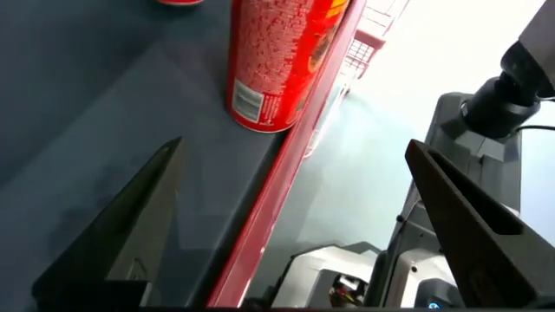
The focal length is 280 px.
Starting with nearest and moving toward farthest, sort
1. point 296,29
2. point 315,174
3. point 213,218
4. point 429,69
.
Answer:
point 296,29 < point 213,218 < point 315,174 < point 429,69

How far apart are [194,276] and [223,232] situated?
31 millimetres

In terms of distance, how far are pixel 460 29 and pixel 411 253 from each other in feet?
5.99

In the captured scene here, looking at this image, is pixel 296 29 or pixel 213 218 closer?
pixel 296 29

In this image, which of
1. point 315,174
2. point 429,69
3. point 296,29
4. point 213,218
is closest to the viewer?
point 296,29

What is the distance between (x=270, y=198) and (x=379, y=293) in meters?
0.25

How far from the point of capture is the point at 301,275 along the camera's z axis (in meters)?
0.92

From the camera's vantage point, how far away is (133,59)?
241 mm

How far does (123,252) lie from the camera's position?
73mm

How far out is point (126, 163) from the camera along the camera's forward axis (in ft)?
0.65

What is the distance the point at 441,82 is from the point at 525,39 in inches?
58.08

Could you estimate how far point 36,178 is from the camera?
18.3cm

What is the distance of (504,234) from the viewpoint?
0.08 m

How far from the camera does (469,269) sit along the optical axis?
87mm

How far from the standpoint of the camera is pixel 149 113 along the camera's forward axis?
0.719ft

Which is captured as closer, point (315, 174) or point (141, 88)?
point (141, 88)

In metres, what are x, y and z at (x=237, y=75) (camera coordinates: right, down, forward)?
(-0.026, -0.059, 0.194)

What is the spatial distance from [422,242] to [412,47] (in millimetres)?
1705

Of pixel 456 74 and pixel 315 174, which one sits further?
pixel 456 74

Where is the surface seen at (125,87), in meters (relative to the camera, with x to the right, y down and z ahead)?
(-0.121, -0.059, 0.226)

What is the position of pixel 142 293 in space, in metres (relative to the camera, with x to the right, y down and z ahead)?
(-0.029, 0.029, 0.062)

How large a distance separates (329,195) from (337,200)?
0.132 ft

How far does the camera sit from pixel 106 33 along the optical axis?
249mm
